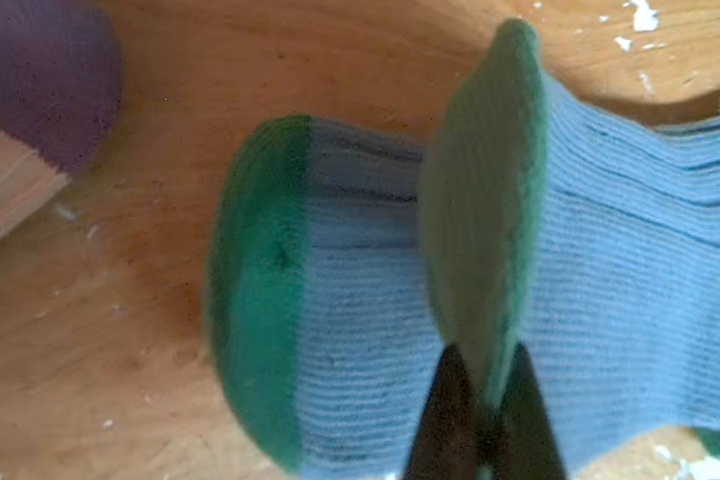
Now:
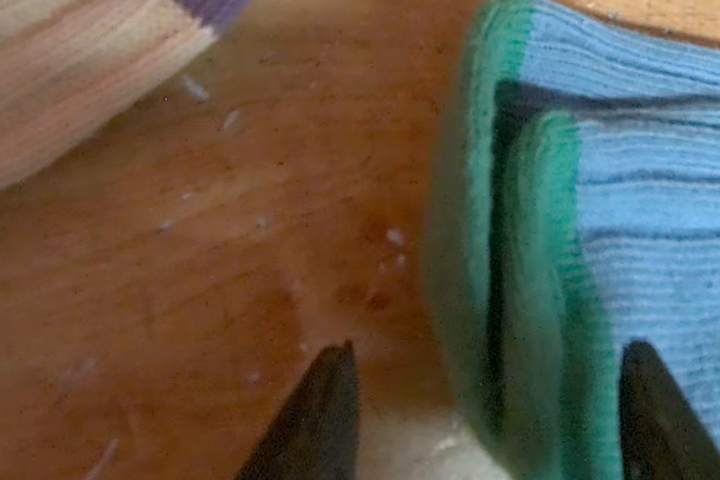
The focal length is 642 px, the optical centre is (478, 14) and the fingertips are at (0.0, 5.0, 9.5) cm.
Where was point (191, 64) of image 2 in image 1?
[57, 196]
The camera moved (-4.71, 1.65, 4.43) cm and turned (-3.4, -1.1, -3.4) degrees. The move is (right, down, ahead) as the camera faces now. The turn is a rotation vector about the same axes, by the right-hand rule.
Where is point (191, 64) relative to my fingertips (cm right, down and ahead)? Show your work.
In image 1: (57, 196)
Lens distortion: small
With the camera's turn undone = (57, 196) rotated by (3.4, 1.1, 3.4) degrees = (71, 129)
Shift in x = 71 - 191 = -120 px
Pixels from centre = 71 - 478 = -407 px
Depth = (focal length · move right - pixels from centre · move ahead) / shift = (642 · (-4.71) - (-407) · 4.43) / (-120) = (-3023.82 - (-1803.01)) / (-120) = -1220.81 / (-120) = 10.2 cm
Right of the camera = (x - centre x) · depth / focal length = (191 - 478) · 10.2 / 642 = -4.6 cm
Down from the camera = (y - centre y) · depth / focal length = (64 - 14) · 10.2 / 642 = 0.8 cm
Offset = (right, down, depth) - fingertips = (-4.6, 0.8, 10.2) - (0.0, 5.0, 9.5) = (-4.6, -4.2, 0.7) cm
If I closed now, would that point be between the fingertips? no
